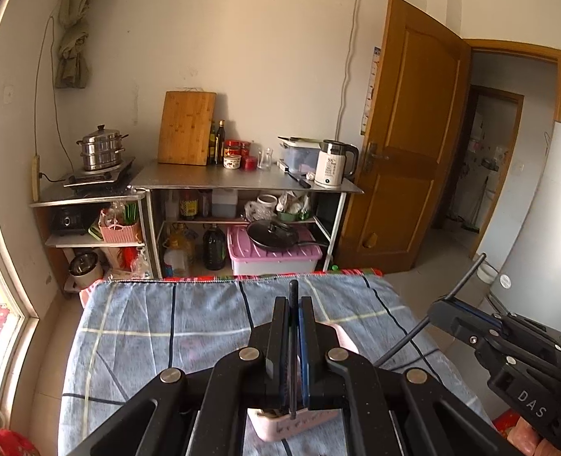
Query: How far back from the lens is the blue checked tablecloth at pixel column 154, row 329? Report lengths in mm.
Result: 432 mm
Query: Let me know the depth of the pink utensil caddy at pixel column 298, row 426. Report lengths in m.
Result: 0.290 m
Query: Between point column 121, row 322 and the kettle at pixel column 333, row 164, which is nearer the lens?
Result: point column 121, row 322
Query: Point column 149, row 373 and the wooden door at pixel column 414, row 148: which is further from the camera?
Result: the wooden door at pixel column 414, row 148
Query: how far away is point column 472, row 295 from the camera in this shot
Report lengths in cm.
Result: 172.3 cm
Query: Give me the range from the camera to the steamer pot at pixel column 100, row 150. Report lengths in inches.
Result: 39.7 in
